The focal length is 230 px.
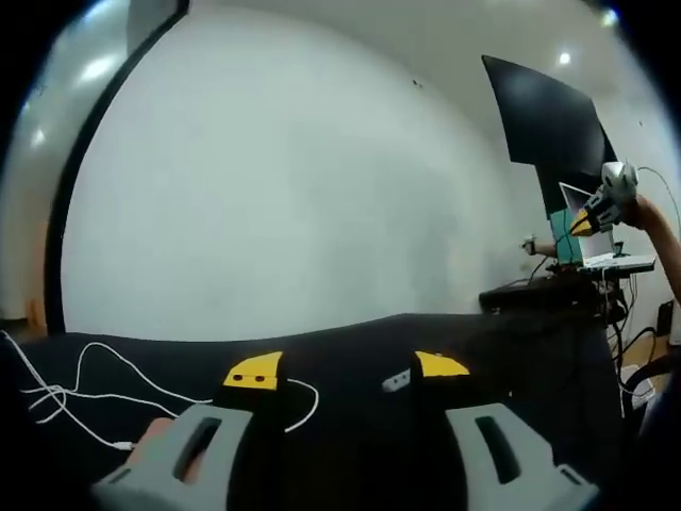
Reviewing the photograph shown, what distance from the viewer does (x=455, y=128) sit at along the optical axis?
4.723 ft

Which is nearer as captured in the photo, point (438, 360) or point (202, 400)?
point (438, 360)

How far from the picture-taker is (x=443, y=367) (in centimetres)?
8.6

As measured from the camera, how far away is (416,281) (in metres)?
0.918

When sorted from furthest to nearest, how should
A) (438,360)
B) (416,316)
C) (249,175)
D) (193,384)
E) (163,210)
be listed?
(416,316)
(249,175)
(163,210)
(193,384)
(438,360)

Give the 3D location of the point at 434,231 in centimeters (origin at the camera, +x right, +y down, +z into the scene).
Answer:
(43.8, -12.0, 103.4)

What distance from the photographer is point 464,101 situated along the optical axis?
5.179 ft

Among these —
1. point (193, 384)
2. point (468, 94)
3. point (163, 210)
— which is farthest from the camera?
point (468, 94)

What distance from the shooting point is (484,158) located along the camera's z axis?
167.7cm

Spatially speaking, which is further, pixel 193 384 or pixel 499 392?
pixel 193 384

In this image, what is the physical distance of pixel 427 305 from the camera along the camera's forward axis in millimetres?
941

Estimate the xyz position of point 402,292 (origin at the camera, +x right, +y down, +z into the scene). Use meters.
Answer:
(0.230, 0.143, 0.868)

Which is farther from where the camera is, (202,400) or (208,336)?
(208,336)

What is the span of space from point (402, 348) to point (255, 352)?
29.9 cm

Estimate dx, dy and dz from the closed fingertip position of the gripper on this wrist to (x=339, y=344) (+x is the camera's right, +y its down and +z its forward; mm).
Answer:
(-9, 147, 353)

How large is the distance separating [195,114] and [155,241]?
43.2 centimetres

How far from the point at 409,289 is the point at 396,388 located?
686 mm

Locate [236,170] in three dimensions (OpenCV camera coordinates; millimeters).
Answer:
(-322, -254, 580)

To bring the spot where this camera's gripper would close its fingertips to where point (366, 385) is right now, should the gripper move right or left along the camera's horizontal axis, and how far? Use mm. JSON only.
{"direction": "right", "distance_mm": 30}

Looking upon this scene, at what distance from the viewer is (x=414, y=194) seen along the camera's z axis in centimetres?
99.4

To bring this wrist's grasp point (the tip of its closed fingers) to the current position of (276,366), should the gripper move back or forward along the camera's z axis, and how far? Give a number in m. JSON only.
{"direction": "back", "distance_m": 0.032}

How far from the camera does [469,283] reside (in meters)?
1.167

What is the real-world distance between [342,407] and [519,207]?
8.328ft

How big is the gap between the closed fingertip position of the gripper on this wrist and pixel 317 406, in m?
0.144

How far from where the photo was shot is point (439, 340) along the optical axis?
423 millimetres

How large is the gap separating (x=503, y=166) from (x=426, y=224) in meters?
1.892

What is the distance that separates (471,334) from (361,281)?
0.426 m
